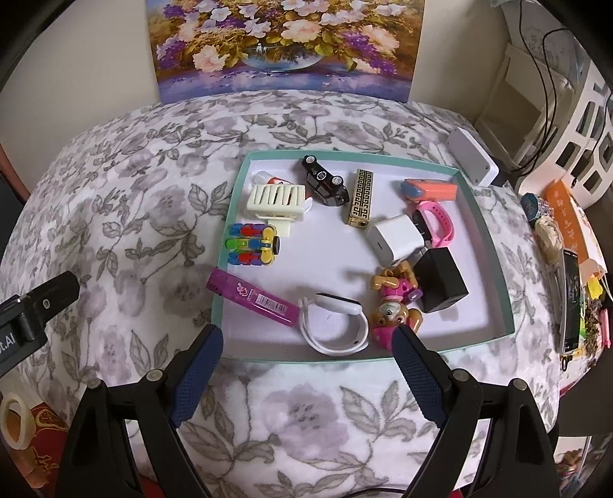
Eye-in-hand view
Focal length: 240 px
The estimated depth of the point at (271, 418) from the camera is 16 centimeters.
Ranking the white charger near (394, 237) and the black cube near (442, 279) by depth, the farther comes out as the white charger.
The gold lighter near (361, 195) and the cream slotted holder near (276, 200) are 10 centimeters apart.
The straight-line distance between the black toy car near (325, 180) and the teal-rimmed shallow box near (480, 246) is 20 centimeters.
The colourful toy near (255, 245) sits 19 centimeters from the camera.
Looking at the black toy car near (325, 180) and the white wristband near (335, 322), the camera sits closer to the white wristband.
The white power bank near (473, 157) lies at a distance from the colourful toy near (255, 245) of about 36 centimeters.
